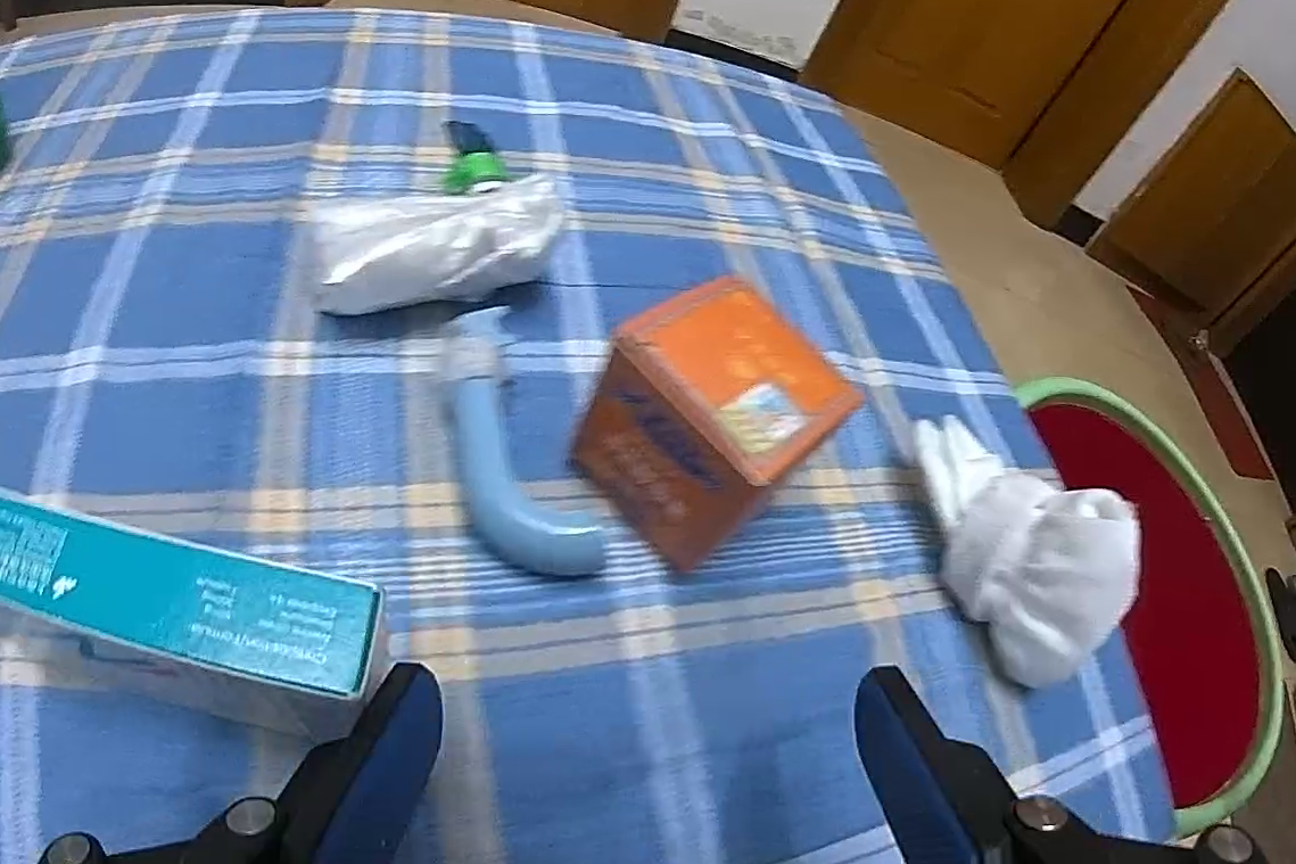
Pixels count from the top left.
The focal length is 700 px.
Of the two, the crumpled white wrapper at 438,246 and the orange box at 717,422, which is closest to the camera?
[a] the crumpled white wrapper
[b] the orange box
[b]
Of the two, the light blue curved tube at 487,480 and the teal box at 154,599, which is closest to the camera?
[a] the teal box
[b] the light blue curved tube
[a]
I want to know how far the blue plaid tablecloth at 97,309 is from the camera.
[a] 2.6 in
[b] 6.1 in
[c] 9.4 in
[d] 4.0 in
[b]
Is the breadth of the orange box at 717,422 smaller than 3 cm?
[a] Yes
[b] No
[b]
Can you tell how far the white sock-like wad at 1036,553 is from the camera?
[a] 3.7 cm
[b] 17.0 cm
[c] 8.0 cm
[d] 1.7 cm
[b]
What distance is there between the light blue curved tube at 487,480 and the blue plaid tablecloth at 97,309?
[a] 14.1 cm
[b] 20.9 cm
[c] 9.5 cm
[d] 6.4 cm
[a]
